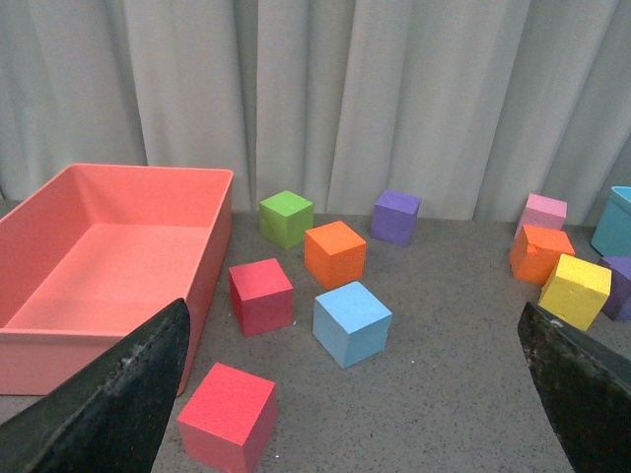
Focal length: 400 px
Weighing point (x=538, y=158) against point (x=509, y=47) for camera distance, the nearer is point (x=509, y=47).
Weighing point (x=543, y=346) against point (x=74, y=172) for camera distance, the nearer is point (x=543, y=346).
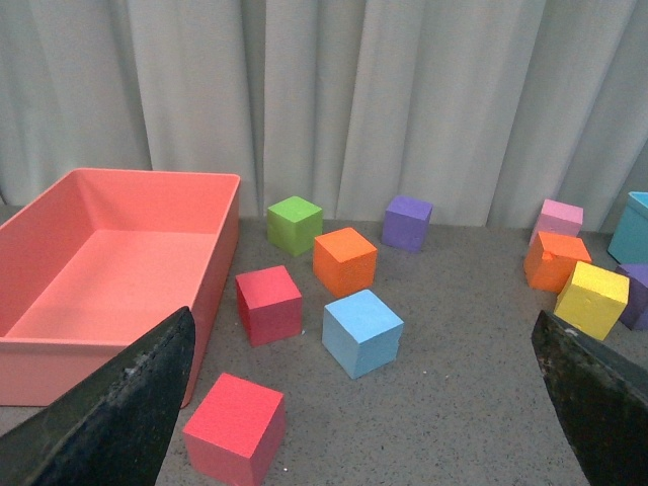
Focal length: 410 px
Weighing point (x=423, y=256) against point (x=140, y=340) for camera distance, the nearer is point (x=140, y=340).
Weighing point (x=345, y=326) against point (x=80, y=225) for camera distance, the nearer is point (x=345, y=326).
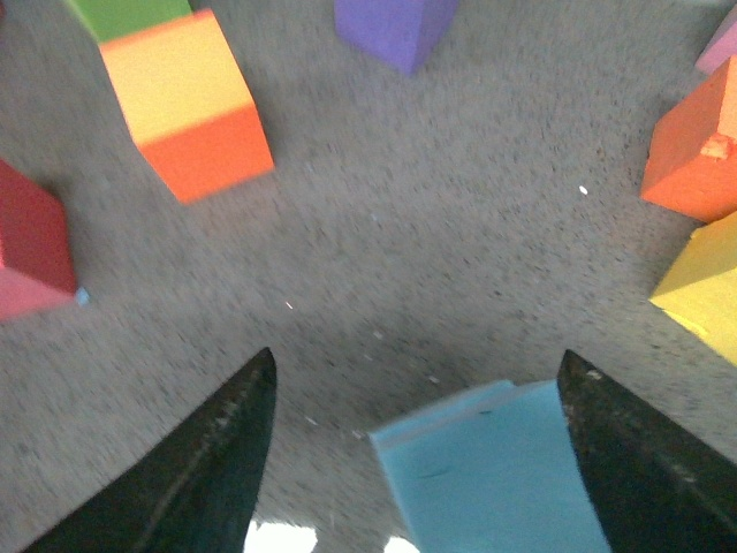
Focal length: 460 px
Weighing point (x=33, y=144) against point (x=616, y=467) for camera distance, the nearer is point (x=616, y=467).
Weighing point (x=306, y=70) against point (x=146, y=427) for camera distance, the nearer is point (x=146, y=427).
